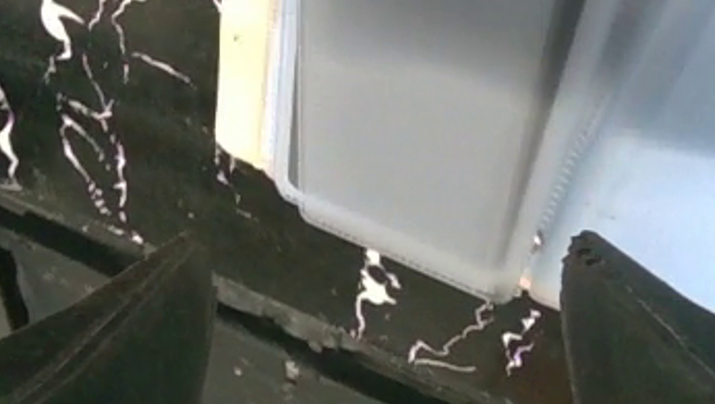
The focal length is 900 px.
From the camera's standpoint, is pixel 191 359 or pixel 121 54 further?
pixel 121 54

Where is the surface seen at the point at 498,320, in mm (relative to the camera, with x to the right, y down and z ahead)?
(36, 30, 230)

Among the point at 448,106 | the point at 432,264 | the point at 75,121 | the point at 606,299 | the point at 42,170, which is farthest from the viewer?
the point at 42,170

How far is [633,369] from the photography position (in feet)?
0.343

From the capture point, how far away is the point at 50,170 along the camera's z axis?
10.88 inches

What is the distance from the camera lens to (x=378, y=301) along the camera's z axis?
0.247 meters

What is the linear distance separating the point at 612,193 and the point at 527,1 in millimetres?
44

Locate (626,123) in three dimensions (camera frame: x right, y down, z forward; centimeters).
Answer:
(5.0, -1.5, 16.4)

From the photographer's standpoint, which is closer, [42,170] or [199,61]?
[199,61]

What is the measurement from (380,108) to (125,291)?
0.274 feet

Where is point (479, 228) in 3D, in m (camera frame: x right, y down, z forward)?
(0.027, 0.006, 0.195)

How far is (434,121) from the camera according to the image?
0.182 m

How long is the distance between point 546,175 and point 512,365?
7.6 centimetres

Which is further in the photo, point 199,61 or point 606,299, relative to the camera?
point 199,61

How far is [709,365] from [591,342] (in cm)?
3.9

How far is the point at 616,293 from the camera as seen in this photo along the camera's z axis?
11.5 centimetres

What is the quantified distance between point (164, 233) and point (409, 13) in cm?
13.1

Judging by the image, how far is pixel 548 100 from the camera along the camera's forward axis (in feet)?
0.550

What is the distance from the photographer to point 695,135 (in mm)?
159

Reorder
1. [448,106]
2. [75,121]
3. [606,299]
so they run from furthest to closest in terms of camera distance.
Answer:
[75,121]
[448,106]
[606,299]

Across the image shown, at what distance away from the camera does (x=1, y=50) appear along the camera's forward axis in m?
0.249

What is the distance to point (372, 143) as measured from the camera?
0.194 metres
